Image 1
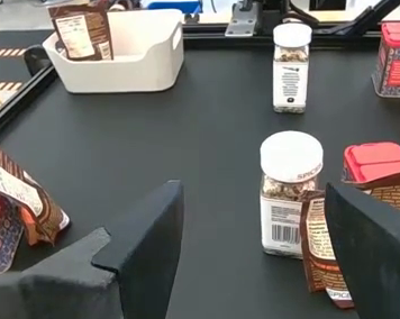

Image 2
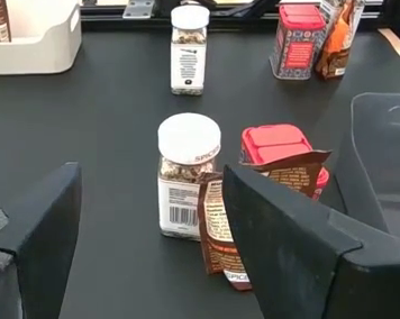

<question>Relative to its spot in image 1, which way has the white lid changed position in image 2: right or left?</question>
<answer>left</answer>
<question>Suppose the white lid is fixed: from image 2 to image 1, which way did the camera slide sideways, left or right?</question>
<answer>left</answer>
